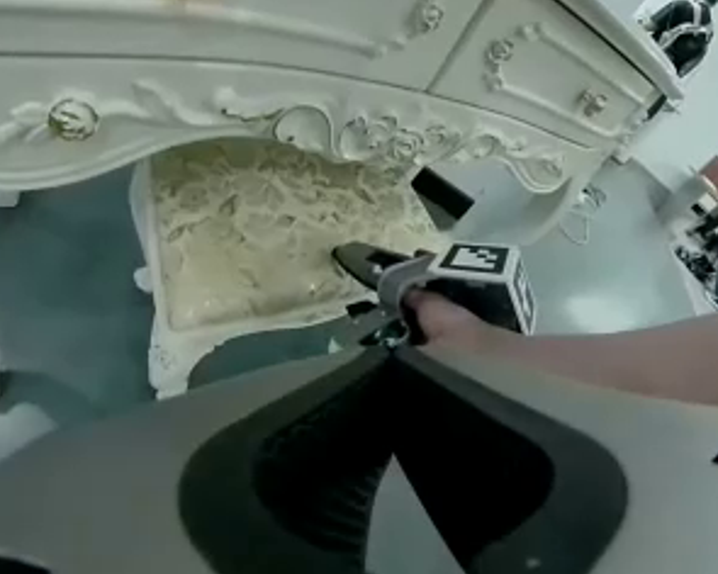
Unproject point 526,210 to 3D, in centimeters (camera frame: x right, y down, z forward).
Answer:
(32.7, -13.7, 66.2)

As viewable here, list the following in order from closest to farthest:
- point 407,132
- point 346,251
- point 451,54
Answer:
point 451,54 < point 407,132 < point 346,251

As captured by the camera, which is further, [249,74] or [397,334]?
[397,334]

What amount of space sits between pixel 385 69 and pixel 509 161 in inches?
9.50

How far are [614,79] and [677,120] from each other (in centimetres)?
385.1

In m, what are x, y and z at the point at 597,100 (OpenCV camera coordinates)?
(0.261, -0.187, 0.312)

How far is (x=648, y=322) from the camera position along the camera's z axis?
5.067 feet

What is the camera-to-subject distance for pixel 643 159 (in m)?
2.997

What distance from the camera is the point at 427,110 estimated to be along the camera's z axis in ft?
0.930

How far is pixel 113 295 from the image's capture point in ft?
2.167

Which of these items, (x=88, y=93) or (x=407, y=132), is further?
(x=407, y=132)

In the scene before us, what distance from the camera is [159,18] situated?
132 millimetres

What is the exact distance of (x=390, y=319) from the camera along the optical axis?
0.987 feet

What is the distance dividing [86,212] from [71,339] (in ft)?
0.888

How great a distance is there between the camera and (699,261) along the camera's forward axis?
3.073 meters

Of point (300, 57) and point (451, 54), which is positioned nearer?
point (300, 57)

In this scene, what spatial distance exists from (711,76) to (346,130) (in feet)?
13.736

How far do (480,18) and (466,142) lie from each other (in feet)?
0.453

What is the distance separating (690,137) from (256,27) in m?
4.382

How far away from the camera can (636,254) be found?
190.4 cm

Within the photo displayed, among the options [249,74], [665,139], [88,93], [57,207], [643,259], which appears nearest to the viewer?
[88,93]

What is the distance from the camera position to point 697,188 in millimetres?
2818

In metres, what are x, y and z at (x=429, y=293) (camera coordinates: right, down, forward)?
(0.058, 0.006, 0.308)
